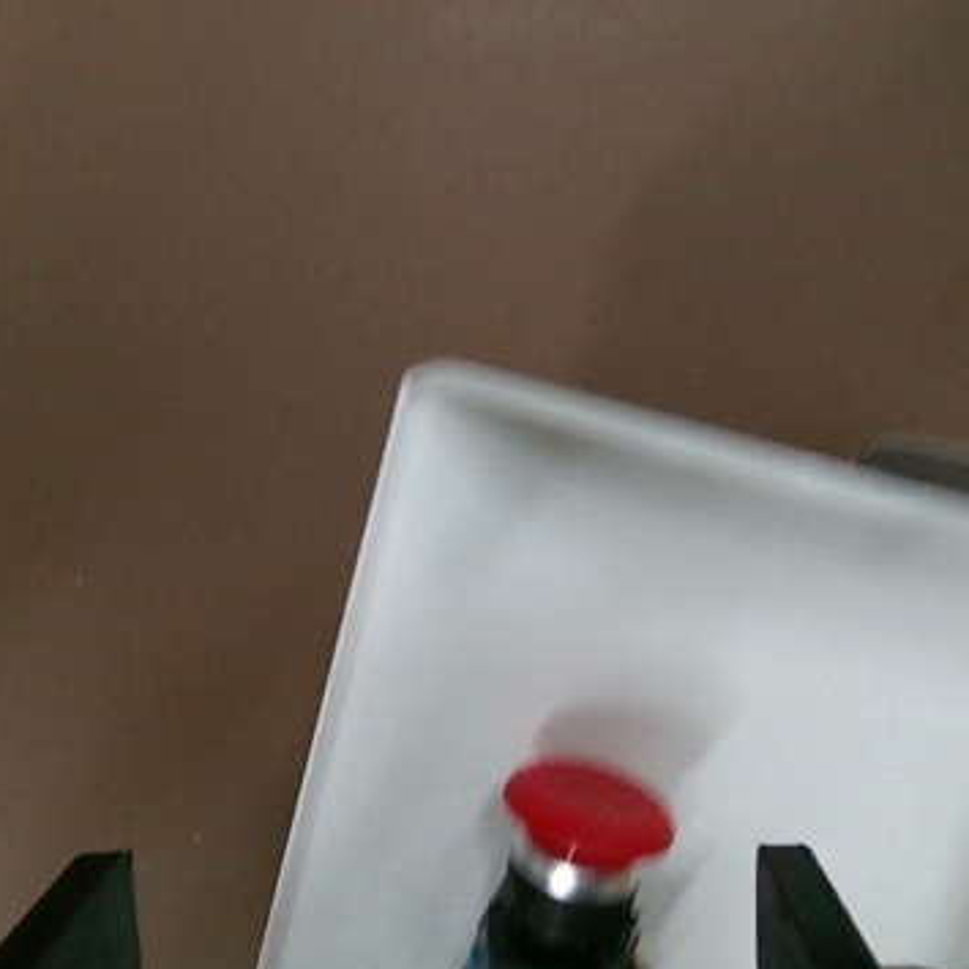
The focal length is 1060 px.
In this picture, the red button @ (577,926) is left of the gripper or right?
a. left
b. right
b
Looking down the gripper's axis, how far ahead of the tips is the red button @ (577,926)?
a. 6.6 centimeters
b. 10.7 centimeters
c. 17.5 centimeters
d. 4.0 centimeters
a
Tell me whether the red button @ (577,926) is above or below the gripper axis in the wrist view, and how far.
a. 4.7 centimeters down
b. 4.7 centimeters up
a
